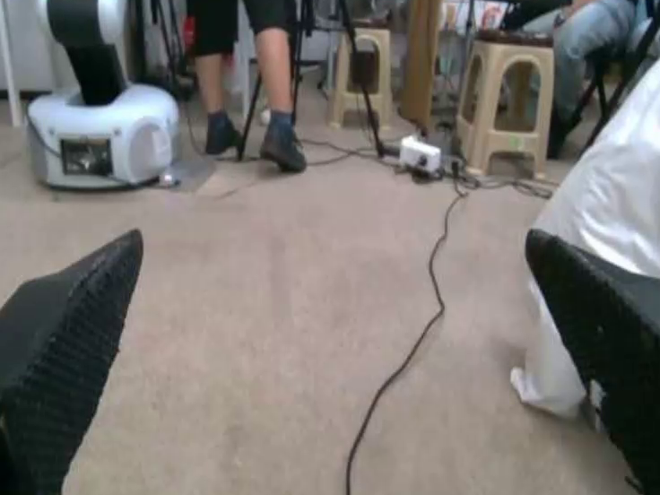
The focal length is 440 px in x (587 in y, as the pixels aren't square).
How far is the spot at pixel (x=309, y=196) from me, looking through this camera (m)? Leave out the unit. 1.63
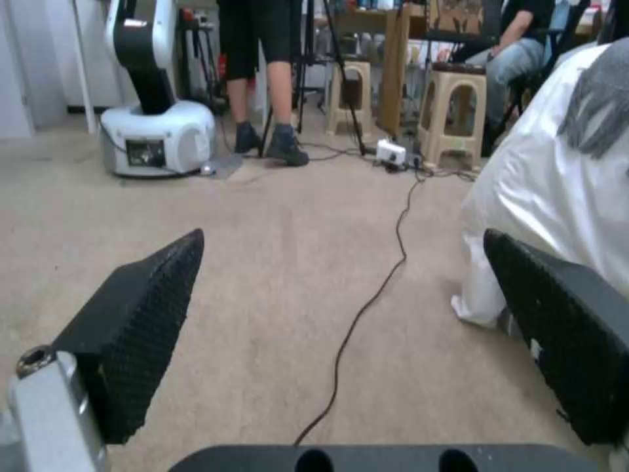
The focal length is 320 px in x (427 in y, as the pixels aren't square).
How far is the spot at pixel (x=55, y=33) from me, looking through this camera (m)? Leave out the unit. 2.21
